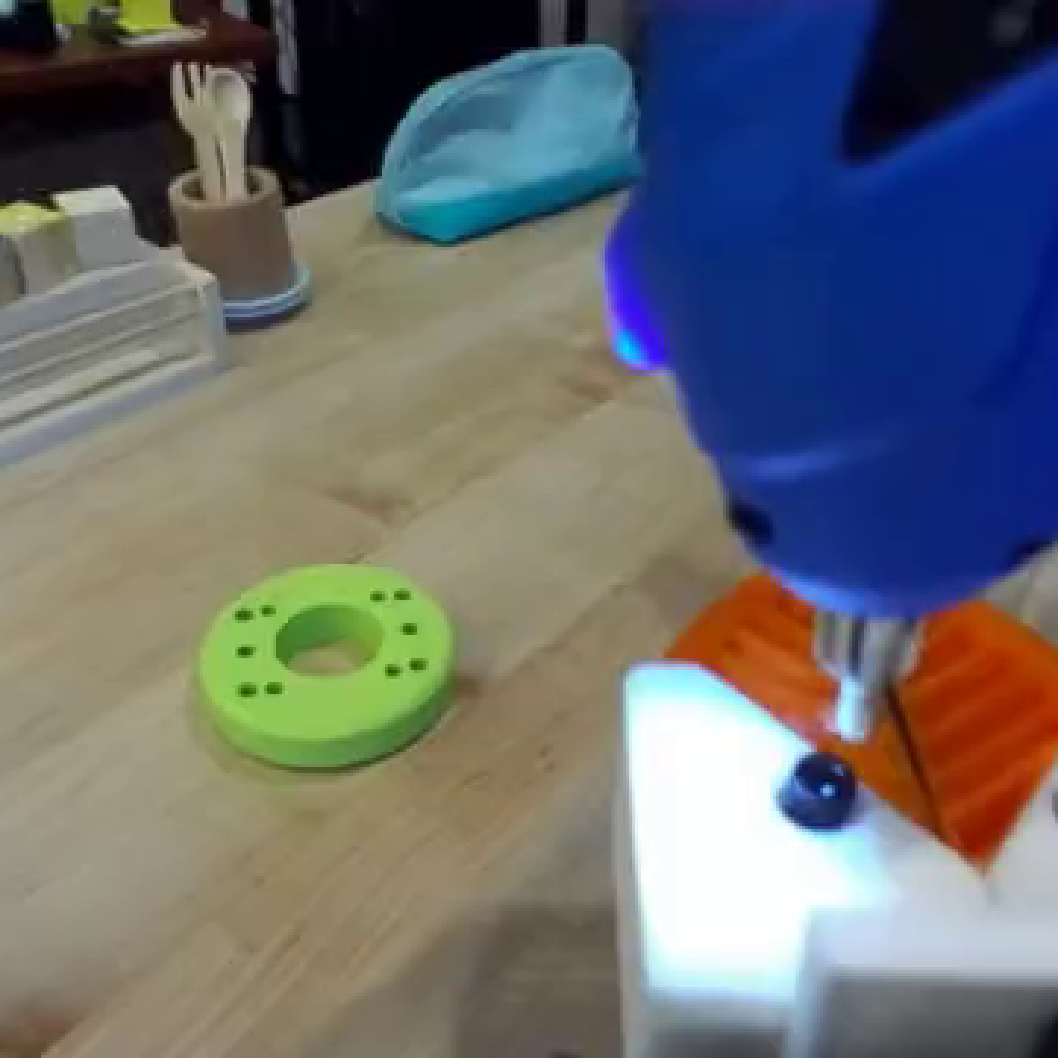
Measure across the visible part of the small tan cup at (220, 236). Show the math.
True size ≈ 5.4 cm
Opposite edges: (184, 244), (285, 224)
Size in pixels = sqrt((285 - 184)^2 + (244 - 224)^2) = 103 px
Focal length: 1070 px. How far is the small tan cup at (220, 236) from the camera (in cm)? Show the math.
Distance = focal length * true size / size in pixels = 1070 * 5.4 / 103 = 56.1 cm
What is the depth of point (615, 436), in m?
0.534
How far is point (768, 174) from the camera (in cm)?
10.1
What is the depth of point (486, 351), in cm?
59.4
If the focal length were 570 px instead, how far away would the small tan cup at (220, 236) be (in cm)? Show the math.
Distance = focal length * true size / size in pixels = 570 * 5.4 / 103 = 29.9 cm
